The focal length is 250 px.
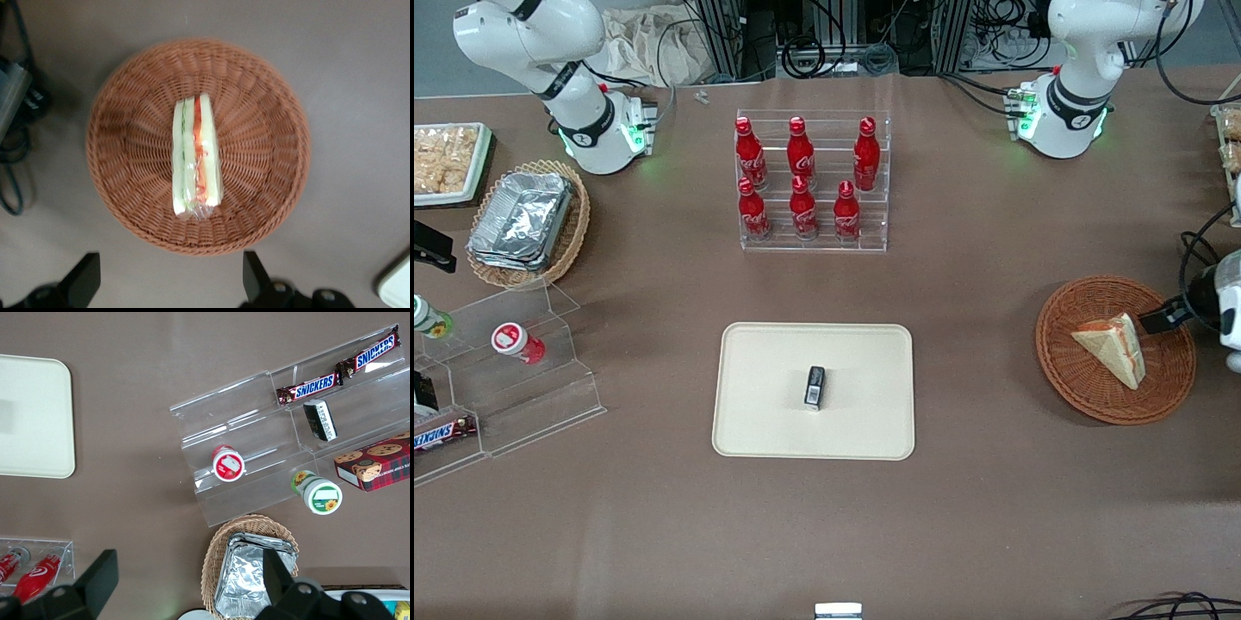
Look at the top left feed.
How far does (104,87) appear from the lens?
305 millimetres

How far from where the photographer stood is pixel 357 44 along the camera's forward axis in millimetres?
322

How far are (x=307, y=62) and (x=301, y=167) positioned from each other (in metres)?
0.142

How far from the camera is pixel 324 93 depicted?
341 mm

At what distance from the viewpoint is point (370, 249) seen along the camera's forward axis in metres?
0.399

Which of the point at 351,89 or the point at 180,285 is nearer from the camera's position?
the point at 351,89

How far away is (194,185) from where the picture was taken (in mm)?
261

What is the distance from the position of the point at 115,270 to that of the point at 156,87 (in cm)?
32.7

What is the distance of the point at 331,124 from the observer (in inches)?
13.84

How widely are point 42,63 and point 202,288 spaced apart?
0.440 m

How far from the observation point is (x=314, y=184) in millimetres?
376

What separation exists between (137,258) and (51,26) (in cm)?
37.8

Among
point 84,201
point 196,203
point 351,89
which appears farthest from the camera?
point 84,201

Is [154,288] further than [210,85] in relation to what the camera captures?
Yes

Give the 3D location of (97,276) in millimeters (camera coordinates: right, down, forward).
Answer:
(-62, 68, 140)

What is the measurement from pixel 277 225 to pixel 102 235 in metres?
0.290

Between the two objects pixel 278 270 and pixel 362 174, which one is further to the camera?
pixel 278 270

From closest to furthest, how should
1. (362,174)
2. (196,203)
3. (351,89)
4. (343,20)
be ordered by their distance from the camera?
(196,203)
(343,20)
(351,89)
(362,174)

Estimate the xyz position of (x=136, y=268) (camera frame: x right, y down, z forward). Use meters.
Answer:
(-0.124, 0.196, 0.437)

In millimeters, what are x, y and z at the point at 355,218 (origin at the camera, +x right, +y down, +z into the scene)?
(232, 96, 387)

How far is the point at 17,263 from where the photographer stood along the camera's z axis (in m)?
0.447

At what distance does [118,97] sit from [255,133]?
19.0 cm

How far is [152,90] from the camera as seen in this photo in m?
0.333
